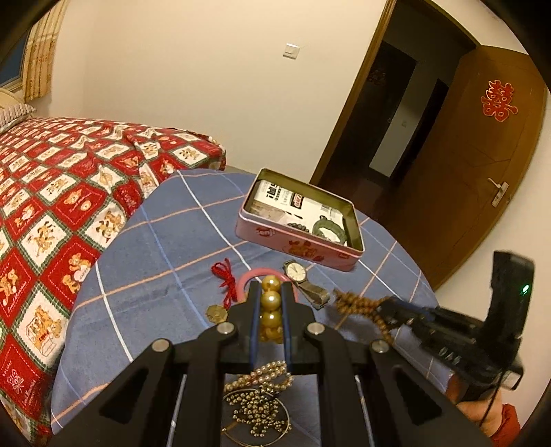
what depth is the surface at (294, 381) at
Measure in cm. 18.0 cm
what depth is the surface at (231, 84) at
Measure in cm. 109.8 cm
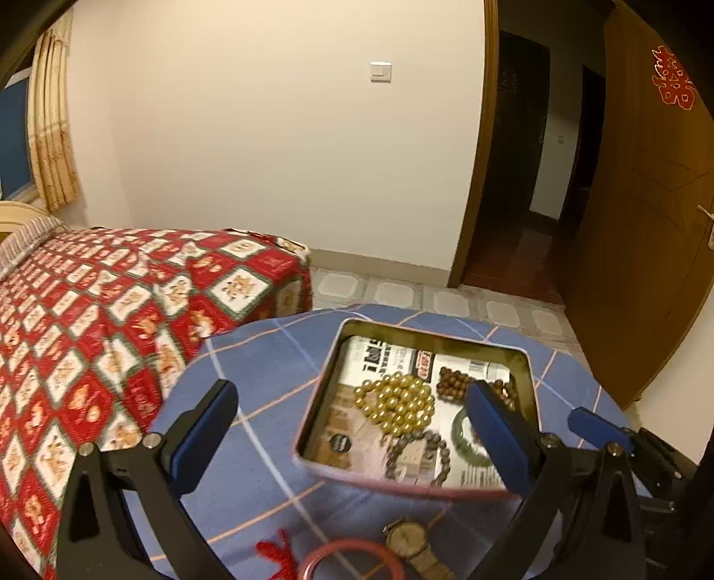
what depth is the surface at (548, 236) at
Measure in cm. 224.8 cm
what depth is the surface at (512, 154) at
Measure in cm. 206.5 cm
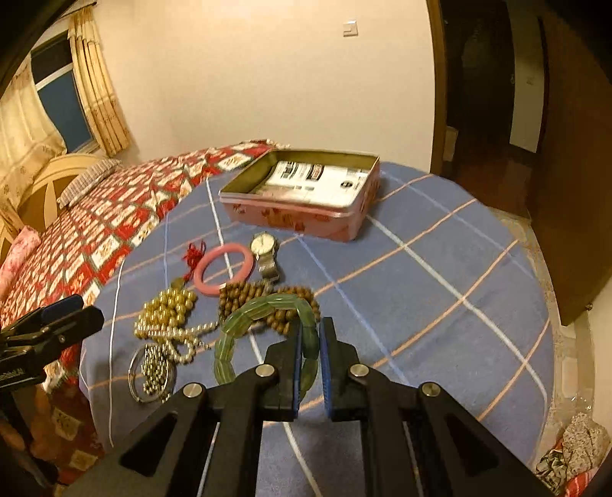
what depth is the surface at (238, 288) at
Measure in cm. 21.7 cm
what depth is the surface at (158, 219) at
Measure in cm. 39.8 cm
